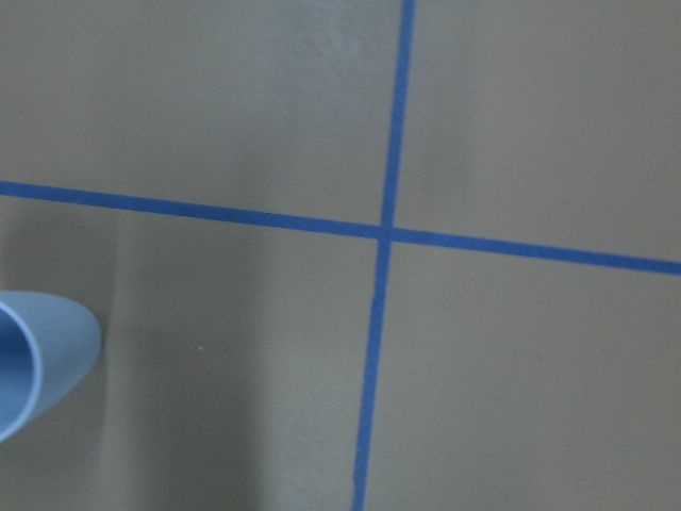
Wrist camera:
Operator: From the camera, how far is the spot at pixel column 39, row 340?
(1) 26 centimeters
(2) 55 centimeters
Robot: 1
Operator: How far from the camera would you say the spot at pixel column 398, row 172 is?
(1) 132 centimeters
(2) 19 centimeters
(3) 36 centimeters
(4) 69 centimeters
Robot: 3
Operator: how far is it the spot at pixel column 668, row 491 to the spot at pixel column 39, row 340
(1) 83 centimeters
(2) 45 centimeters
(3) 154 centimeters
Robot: 2
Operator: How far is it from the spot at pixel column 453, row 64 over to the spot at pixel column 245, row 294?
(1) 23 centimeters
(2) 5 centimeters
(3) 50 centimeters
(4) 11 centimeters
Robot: 1
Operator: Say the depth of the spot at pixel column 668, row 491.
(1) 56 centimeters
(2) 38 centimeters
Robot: 2
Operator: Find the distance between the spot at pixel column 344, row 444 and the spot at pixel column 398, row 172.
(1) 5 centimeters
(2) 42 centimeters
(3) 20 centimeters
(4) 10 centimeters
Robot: 3
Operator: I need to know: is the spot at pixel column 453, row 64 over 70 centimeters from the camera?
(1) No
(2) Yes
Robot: 1
